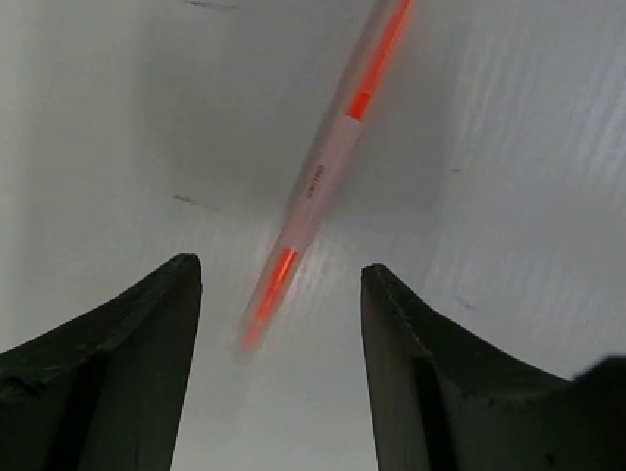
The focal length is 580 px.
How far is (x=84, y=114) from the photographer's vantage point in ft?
0.613

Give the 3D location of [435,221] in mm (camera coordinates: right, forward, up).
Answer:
(42, 198, 5)

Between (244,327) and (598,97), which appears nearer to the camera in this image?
(598,97)

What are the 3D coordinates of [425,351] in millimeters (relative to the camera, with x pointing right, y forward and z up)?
(17, 88, -17)

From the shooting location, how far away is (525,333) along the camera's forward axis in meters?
0.212

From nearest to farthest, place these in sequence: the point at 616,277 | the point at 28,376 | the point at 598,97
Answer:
the point at 28,376 < the point at 598,97 < the point at 616,277

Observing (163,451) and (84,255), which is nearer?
(163,451)

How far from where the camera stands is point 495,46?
0.581 feet

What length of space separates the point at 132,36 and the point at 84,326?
11.4 centimetres

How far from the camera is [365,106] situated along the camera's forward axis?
0.601 feet

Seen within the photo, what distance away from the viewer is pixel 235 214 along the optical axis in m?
0.198

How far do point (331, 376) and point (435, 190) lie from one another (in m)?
0.080

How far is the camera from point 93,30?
177mm

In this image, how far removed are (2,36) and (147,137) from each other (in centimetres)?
5.5

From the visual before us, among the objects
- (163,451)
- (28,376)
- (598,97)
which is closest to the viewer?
(28,376)

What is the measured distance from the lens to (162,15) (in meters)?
0.176

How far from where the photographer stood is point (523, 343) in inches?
8.42

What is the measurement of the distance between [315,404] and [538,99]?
0.445 ft

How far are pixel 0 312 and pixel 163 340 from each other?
0.435ft

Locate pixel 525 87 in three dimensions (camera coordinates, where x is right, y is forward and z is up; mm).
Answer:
(67, 181, 47)

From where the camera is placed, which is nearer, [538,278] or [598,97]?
[598,97]

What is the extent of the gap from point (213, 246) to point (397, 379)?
0.391 ft

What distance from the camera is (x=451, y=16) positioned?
17.4 cm
